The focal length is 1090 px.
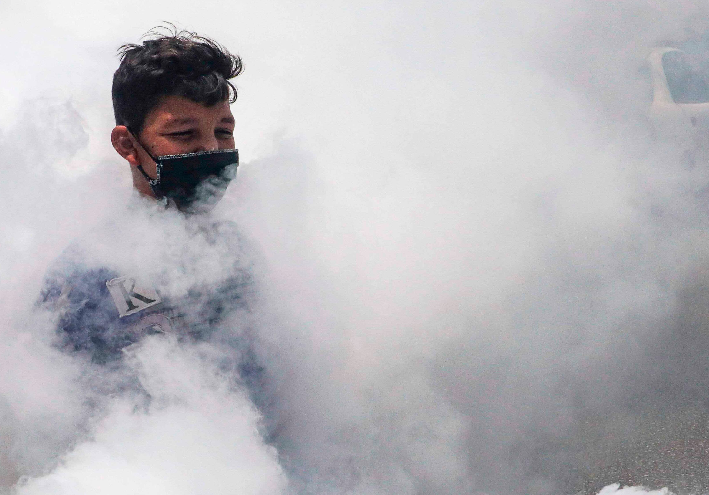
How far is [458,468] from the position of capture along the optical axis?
315 centimetres

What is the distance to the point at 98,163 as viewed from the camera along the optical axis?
110 inches

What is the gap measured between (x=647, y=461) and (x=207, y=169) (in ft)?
6.35

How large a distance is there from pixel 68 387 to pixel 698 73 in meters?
5.48

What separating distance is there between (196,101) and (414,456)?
4.24 feet

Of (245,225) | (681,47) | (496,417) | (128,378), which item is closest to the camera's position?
(128,378)

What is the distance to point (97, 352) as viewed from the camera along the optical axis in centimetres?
206

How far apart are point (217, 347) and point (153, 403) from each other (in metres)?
0.19

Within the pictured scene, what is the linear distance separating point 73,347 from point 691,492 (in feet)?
6.33

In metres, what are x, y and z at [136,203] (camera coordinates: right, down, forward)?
(-0.47, -0.09, 2.32)

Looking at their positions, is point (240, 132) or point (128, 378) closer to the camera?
point (128, 378)

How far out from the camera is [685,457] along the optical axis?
348cm

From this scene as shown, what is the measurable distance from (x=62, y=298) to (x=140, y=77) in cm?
48

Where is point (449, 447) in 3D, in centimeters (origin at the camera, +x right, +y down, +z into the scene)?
(28, 59, 323)

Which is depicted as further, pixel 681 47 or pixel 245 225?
pixel 681 47

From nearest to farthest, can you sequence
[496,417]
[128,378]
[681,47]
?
[128,378], [496,417], [681,47]

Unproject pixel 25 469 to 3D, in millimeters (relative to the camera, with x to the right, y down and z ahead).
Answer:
(-689, 464, 2236)

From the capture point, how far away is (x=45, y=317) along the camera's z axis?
2.17 metres

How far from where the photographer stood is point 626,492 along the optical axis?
2011 millimetres

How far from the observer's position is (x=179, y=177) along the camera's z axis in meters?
2.22

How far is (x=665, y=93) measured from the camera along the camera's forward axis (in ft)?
18.4

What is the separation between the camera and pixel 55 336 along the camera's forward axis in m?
2.14
